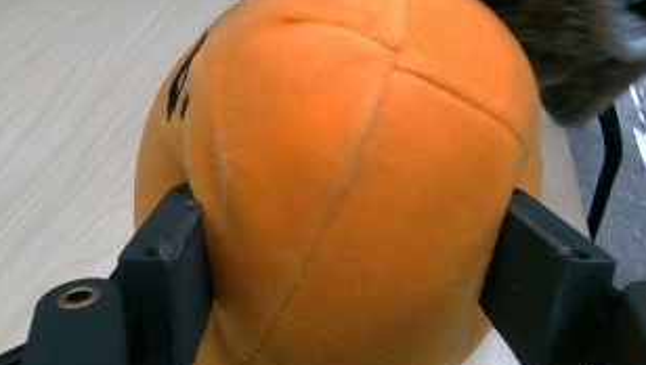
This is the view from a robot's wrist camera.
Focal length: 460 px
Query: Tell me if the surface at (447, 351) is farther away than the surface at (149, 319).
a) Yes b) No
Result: a
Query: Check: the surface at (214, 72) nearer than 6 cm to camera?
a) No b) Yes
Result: a
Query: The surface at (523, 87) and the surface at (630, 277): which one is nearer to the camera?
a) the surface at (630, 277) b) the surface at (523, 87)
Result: b
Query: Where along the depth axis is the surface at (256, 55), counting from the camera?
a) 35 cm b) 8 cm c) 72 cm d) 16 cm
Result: b
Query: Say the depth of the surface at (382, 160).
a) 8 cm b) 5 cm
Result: a
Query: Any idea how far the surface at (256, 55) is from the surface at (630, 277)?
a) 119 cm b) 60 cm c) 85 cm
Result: a
